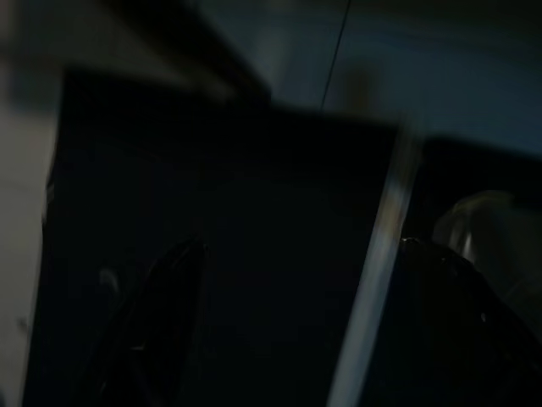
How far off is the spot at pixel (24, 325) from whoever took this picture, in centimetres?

The spot at pixel (24, 325) appears at a camera distance of 102.1 centimetres.

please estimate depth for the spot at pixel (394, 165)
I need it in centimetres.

Looking through the camera, the spot at pixel (394, 165) is about 75.8 centimetres away.

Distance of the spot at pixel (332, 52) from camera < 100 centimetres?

yes

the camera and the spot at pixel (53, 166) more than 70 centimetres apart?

yes

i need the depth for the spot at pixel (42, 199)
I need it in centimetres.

The distance between the lens and the spot at pixel (42, 199) is 98.0 centimetres.

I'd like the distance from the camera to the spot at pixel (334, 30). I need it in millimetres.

From the lens, the spot at pixel (334, 30) is about 790 millimetres away.

